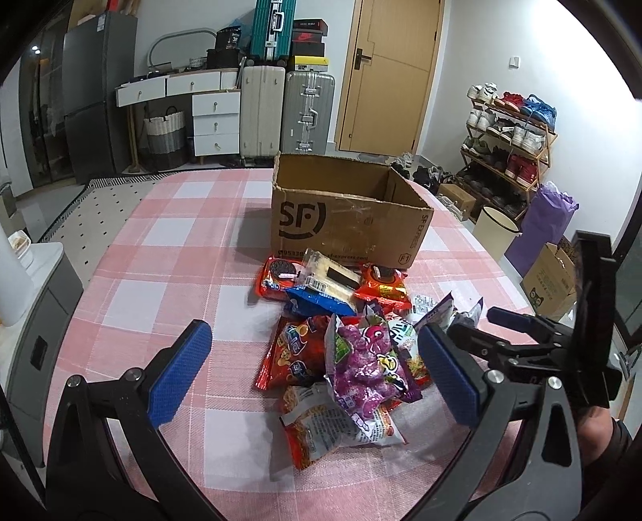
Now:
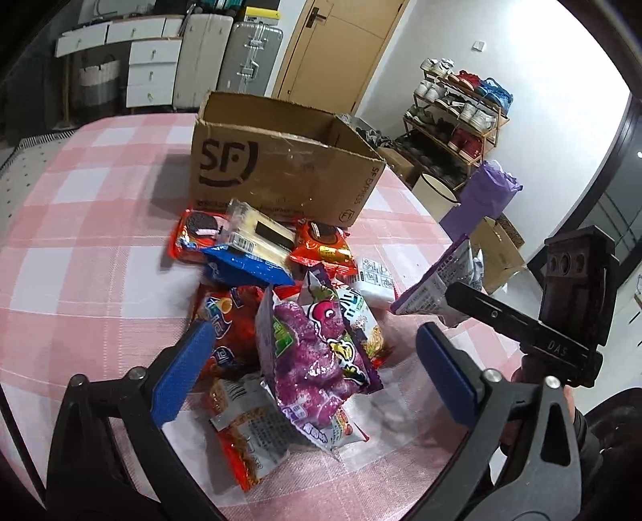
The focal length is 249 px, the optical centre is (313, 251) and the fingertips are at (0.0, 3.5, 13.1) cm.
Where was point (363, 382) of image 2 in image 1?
[402, 387]
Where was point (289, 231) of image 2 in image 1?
[355, 274]
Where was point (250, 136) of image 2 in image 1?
[318, 198]
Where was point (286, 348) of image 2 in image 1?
[344, 356]
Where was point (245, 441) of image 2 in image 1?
[306, 430]
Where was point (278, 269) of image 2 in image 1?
[344, 304]
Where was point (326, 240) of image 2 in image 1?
[385, 280]
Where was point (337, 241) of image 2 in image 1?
[395, 281]
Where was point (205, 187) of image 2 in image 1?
[284, 239]
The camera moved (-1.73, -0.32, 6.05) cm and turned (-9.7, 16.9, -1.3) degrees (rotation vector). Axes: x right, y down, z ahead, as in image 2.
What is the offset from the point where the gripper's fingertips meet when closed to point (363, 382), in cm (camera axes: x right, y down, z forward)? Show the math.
Same point in image 1: (402, 387)
Lens distortion: too large to triangulate
Depth ~ 14.4 cm
Right of the camera ~ 3.3 cm
Down from the camera ~ 8.6 cm
From the fingertips = (right, down, depth) - fingertips = (3.3, 8.6, 14.4) - (0.0, 3.5, 13.1) = (3.3, 5.1, 1.3) cm
Would the fingertips close on that exact spot? no
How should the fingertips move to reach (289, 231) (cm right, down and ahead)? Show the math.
Same point in image 1: (355, 274)
Lens distortion: small
With the camera's turn undone = (355, 274) rotated by (9.7, -16.9, 1.3) degrees = (281, 232)
Parallax in x = 281 - 289 = -8 px, too small to triangulate
Depth ~ 29.7 cm
Right of the camera = (x - centre x) * depth / focal length = (289 - 313) * 29.7 / 249 = -2.9 cm
Down from the camera = (y - centre y) * depth / focal length = (231 - 251) * 29.7 / 249 = -2.4 cm
From the fingertips = (right, down, depth) - fingertips = (-2.9, -2.4, 29.7) - (0.0, 3.5, 13.1) = (-2.9, -5.9, 16.6) cm
Would the fingertips close on that exact spot? no
